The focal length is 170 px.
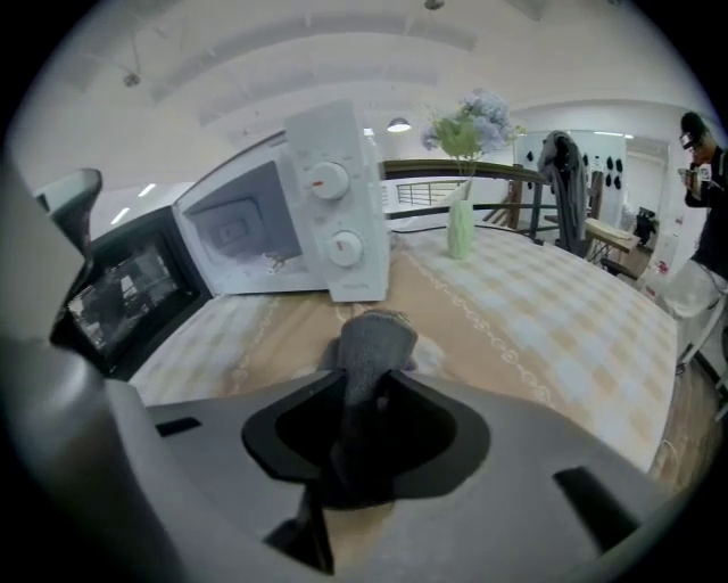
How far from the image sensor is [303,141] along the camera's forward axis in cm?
14.1

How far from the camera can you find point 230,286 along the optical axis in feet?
1.082

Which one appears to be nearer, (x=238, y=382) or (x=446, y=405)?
(x=446, y=405)

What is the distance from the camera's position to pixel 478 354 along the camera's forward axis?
0.153 m

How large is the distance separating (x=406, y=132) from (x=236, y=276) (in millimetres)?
5974

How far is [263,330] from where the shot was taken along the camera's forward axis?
235 millimetres

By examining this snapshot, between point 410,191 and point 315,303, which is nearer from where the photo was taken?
point 315,303

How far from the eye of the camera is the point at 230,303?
32.3 centimetres

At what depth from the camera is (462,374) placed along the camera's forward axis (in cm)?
14.0

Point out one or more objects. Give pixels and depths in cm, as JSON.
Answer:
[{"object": "cloth", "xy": [370, 349], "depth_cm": 10.7}]

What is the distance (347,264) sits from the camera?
197mm

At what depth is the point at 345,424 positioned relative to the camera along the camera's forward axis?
94mm

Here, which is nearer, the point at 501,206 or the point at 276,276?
the point at 276,276

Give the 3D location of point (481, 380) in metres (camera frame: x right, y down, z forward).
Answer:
(0.108, 0.088, 0.129)

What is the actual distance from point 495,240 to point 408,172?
1.548 ft

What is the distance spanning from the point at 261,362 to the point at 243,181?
0.906 feet

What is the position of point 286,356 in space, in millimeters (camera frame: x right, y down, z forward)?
(-97, 87, 189)

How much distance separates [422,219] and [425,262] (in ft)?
1.650
